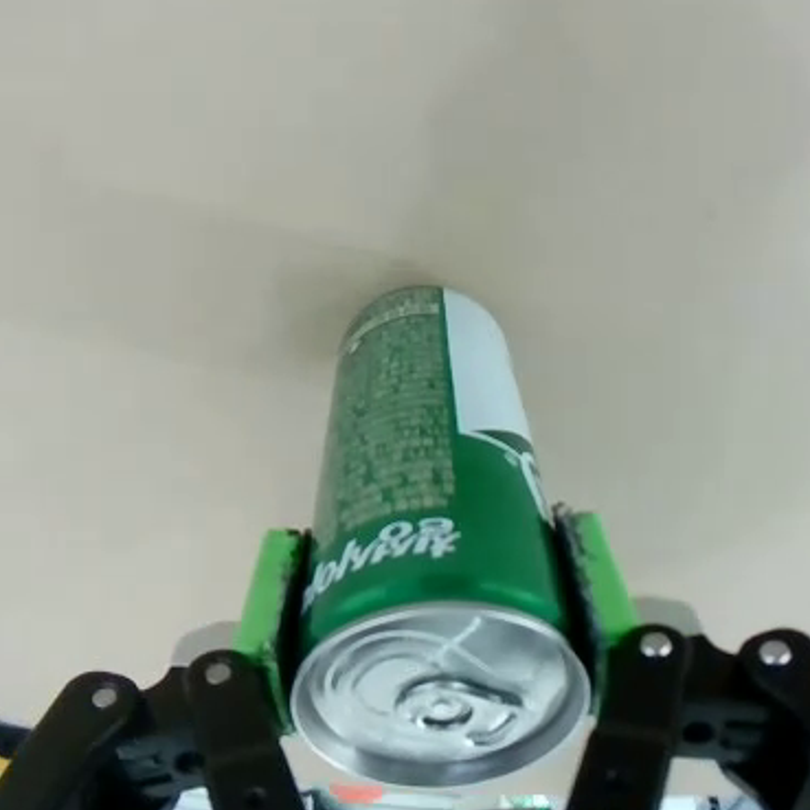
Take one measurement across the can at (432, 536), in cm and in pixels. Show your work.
Physical size ≈ 4.4 cm
Opposite edges: (311, 565), (548, 510)
Apparent size = √((548 − 311)² + (565 − 510)²) = 243 px
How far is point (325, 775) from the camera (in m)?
0.367
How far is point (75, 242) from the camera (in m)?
0.234
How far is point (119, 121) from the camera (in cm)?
21.7
